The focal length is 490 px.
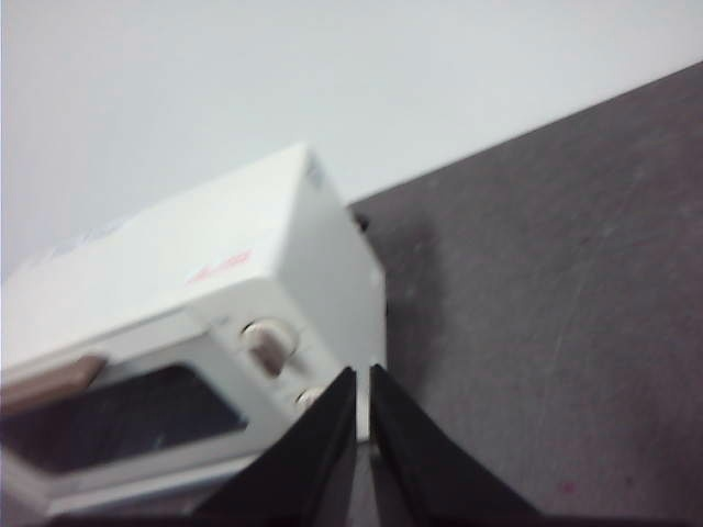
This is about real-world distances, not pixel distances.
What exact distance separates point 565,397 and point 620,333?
7.3 cm

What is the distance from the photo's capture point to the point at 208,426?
0.425 meters

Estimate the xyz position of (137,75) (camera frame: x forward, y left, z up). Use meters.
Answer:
(0.686, 0.306, 0.258)

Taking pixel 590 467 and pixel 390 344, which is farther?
pixel 390 344

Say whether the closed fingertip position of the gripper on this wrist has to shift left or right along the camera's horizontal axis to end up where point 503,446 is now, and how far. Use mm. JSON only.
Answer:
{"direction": "right", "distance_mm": 104}

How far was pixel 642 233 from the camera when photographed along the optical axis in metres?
0.468

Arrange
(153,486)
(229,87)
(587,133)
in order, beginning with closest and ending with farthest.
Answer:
(153,486) < (587,133) < (229,87)

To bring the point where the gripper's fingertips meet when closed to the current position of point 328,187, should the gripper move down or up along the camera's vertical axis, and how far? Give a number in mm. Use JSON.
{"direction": "up", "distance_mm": 97}

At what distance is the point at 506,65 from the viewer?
665 mm

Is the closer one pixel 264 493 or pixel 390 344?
pixel 264 493

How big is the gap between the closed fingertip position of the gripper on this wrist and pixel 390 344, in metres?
0.381

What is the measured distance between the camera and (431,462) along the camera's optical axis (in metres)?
0.077

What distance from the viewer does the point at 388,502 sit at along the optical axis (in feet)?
0.305

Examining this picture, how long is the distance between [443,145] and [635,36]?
0.277 m

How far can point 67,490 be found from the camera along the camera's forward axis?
18.10 inches

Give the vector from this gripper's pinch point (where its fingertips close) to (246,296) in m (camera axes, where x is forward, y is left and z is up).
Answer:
(0.179, 0.070, 0.008)

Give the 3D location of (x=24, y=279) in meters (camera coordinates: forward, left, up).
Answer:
(0.506, 0.341, -0.018)

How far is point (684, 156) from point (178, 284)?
1.703ft

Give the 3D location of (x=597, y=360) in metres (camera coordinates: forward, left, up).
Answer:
(0.386, -0.184, -0.077)

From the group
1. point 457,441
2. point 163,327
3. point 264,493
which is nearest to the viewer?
point 264,493

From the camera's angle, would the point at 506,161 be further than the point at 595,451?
Yes

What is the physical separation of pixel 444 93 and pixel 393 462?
0.673m

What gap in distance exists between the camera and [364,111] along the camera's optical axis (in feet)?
2.320

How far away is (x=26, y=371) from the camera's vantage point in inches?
13.89

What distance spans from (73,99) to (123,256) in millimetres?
419

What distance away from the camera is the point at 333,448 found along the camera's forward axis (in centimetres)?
8.2

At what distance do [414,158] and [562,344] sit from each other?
1.361ft
